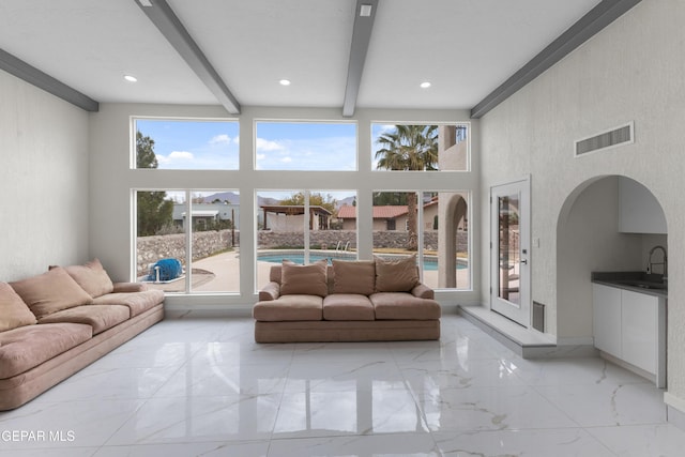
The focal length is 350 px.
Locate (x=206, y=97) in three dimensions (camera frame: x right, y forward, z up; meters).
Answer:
(-2.03, 5.21, 1.95)

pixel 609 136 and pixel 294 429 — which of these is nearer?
pixel 294 429

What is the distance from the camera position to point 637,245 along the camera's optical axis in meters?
3.76

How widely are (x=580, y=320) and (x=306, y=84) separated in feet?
14.3

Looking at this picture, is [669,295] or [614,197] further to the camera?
[614,197]

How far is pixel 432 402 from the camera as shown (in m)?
2.79

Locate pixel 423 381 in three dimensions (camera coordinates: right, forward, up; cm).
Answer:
(73, 318, -139)

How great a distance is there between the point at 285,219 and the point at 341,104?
207 centimetres

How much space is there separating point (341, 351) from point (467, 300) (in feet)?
9.17

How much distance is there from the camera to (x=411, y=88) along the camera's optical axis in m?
4.84

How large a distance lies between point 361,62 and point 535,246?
2.96 meters

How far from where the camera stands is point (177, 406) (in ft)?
9.10

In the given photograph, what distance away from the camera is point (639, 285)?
3.43 m

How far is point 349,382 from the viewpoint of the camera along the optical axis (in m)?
3.16

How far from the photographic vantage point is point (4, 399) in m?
2.72

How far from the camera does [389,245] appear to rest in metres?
5.87

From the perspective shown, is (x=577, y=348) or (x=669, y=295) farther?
(x=577, y=348)

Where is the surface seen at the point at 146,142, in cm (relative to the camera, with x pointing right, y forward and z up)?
(-316, 564, 138)

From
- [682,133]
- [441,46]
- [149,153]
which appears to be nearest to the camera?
[682,133]

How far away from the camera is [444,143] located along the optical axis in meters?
6.01

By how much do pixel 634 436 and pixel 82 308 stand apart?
17.1 ft

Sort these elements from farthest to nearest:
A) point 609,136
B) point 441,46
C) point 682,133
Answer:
1. point 441,46
2. point 609,136
3. point 682,133

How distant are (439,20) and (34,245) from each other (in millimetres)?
5292
